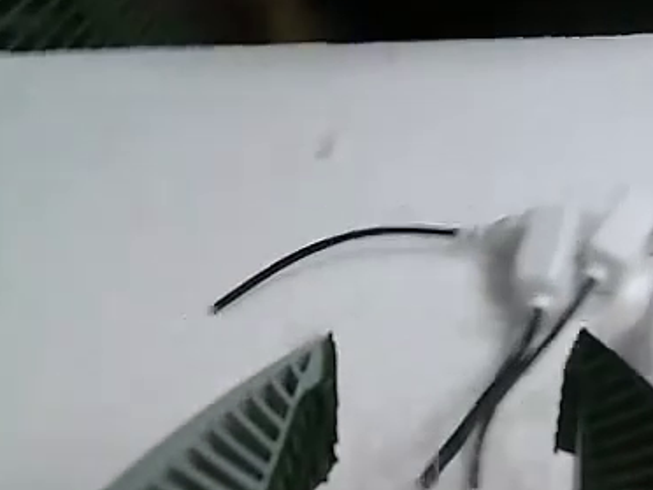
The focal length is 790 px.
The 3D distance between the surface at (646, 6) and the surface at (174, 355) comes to 392mm.
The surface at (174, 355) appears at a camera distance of 368mm.
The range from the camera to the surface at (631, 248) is 328mm.
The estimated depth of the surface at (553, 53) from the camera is 488mm.
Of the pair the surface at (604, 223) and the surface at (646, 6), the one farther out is the surface at (646, 6).
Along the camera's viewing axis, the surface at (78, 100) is 547mm out.
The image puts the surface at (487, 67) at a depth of 490mm.
